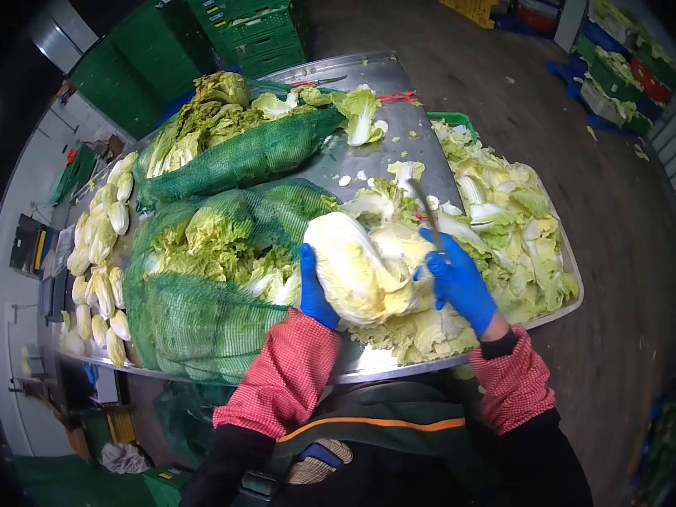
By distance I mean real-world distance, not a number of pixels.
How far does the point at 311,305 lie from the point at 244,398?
0.168 metres

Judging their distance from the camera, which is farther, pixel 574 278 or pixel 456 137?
pixel 456 137

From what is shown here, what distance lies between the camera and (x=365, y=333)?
19.11 inches

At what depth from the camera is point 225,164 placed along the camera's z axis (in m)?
0.608

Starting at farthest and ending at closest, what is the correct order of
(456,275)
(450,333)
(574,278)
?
(574,278) > (450,333) > (456,275)

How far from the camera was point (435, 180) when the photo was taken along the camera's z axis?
0.612 m

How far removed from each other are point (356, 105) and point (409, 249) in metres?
0.477

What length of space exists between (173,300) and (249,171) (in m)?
0.391

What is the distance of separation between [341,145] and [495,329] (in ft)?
2.093

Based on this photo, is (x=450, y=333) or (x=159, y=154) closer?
(x=450, y=333)

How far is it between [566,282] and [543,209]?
262 mm

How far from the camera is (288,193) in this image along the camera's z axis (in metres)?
0.542

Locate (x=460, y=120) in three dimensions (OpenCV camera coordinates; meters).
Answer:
(0.670, -0.751, 1.185)

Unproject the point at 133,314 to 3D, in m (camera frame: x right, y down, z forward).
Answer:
(-0.544, 0.155, 0.512)

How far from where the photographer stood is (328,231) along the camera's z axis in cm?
34.0

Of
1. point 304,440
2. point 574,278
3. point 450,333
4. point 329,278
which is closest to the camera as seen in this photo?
point 304,440

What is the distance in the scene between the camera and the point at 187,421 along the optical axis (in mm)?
1086

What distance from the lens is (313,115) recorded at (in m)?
0.669

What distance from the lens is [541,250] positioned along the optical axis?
639 millimetres

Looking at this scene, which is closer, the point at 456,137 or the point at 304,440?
the point at 304,440

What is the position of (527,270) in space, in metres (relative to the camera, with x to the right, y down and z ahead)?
(0.549, 0.045, 0.603)

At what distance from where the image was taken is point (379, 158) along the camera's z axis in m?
0.666

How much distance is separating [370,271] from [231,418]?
284 millimetres
